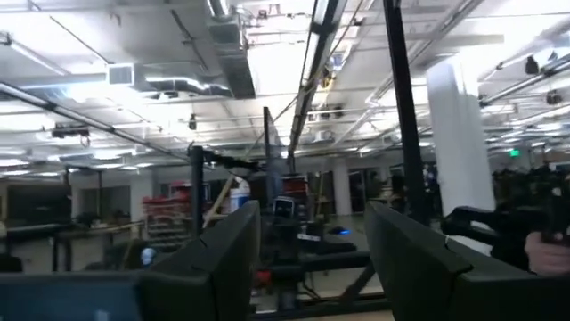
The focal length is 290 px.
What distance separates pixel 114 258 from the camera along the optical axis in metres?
3.324

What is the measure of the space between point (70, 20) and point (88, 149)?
2.552 meters

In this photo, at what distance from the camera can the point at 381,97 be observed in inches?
172.82

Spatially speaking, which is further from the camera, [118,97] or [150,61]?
[118,97]

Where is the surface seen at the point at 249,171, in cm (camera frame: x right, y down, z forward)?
(-18.9, 4.2, 144.7)

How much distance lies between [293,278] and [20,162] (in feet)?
18.618

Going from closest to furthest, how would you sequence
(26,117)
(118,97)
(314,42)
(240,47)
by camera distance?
(314,42), (240,47), (118,97), (26,117)

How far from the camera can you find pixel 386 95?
172.38 inches

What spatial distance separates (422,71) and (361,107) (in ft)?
3.797

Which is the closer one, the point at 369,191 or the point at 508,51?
the point at 508,51

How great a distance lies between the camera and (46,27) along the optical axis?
9.048ft

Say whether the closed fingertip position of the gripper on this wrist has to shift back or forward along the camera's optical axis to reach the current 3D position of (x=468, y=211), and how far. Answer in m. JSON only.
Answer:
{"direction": "forward", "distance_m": 0.814}

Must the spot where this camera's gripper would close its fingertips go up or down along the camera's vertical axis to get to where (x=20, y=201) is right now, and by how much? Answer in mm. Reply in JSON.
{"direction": "down", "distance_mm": 392}

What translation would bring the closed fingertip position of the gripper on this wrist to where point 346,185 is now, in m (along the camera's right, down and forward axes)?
(0.925, 0.329, 4.514)

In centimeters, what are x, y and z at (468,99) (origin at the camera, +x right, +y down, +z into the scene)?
(209.3, -73.6, 330.1)

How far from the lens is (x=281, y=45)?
3.226 m

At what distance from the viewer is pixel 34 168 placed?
14.849 feet

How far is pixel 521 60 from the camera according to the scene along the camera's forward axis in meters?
3.679

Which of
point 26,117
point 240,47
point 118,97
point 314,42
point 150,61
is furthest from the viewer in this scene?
point 26,117

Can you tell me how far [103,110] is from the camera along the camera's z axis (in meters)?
4.292

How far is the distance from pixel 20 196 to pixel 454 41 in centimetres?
509.6

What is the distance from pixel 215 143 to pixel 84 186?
7.172 feet

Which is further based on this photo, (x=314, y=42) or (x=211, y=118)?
(x=211, y=118)

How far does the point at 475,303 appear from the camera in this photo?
0.172ft

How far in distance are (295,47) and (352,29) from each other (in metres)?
0.655

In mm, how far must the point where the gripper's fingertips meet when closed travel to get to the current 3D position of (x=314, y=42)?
2737

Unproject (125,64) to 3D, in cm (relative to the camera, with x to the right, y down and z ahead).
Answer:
(-193.0, -117.0, 339.8)
